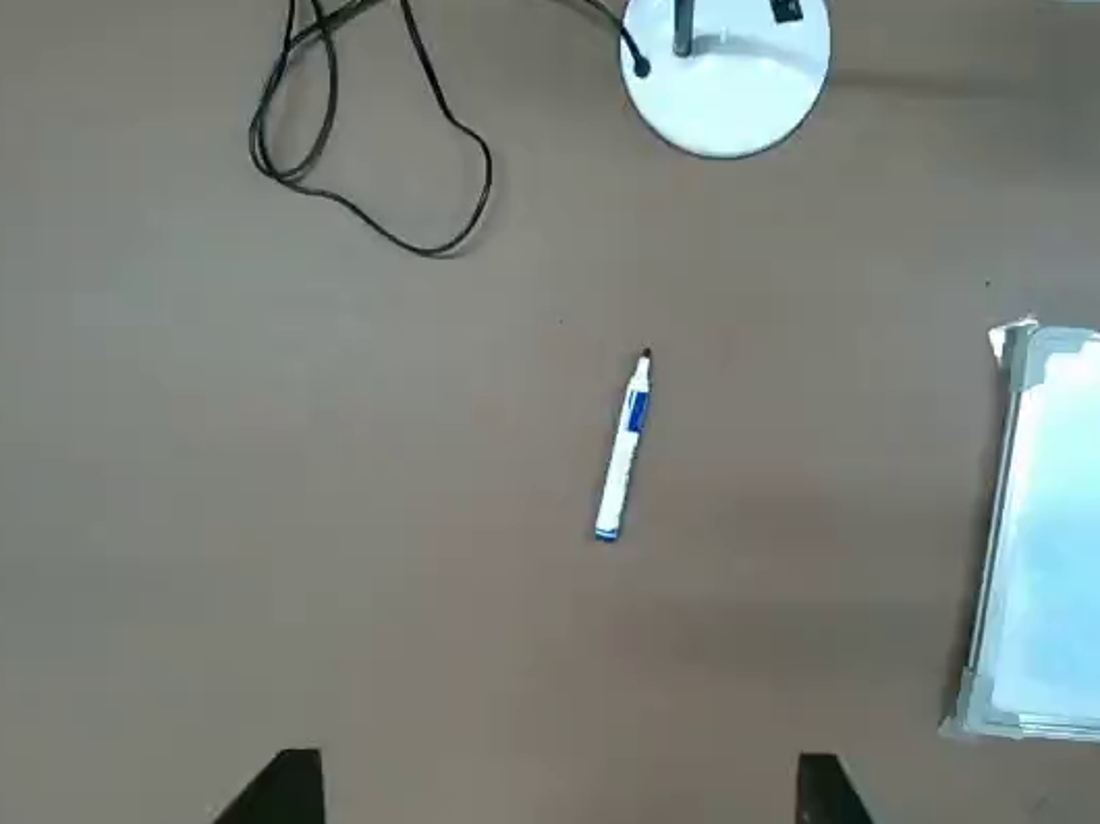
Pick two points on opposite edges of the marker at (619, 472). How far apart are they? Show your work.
Real size ≈ 13.6 cm
Edge pixels: (604, 541), (647, 348)
Size in pixels = √((647 - 604)² + (541 - 348)²) = 198 px
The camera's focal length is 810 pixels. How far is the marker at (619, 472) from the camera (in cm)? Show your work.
Depth = focal length × real size / size in pixels = 810 × 13.6 / 198 = 55.6 cm
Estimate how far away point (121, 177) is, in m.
0.537
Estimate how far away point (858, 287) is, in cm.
55.6
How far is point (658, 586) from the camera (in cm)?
57.8
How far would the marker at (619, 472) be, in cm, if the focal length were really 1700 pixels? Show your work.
Depth = focal length × real size / size in pixels = 1700 × 13.6 / 198 = 116.8 cm
